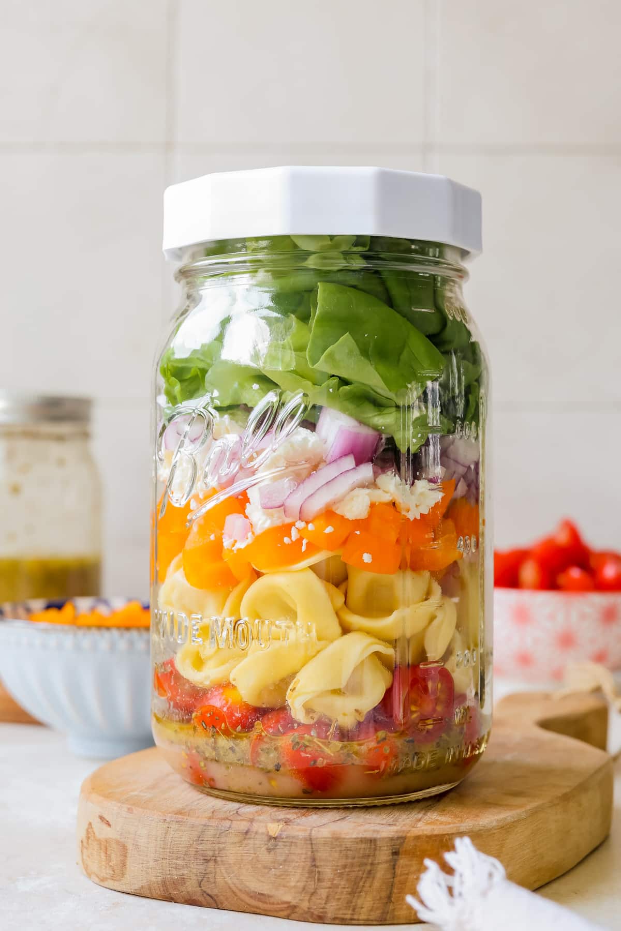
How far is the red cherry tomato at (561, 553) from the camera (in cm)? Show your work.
Edges: (555, 529), (588, 569)
Real span: about 2.4 cm
Span in pixels = sqrt((588 - 555)^2 + (569 - 529)^2) = 52 px
Focal length: about 1960 px
Depth = focal length * real span / span in pixels = 1960 * 2.4 / 52 = 90.5 cm
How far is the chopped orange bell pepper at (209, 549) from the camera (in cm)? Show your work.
Edges: (229, 497), (229, 588)
Real span: about 2.4 cm
Span in pixels = 588 - 497 = 91 px
Depth = focal length * real span / span in pixels = 1960 * 2.4 / 91 = 51.7 cm
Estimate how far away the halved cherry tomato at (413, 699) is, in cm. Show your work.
Edges: (381, 704), (454, 704)
Real span: about 1.9 cm
Span in pixels = 454 - 381 = 73 px
Depth = focal length * real span / span in pixels = 1960 * 1.9 / 73 = 51.0 cm
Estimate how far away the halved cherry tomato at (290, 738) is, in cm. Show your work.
Edges: (250, 741), (329, 741)
Real span: about 2.1 cm
Span in pixels = 329 - 250 = 79 px
Depth = focal length * real span / span in pixels = 1960 * 2.1 / 79 = 52.1 cm
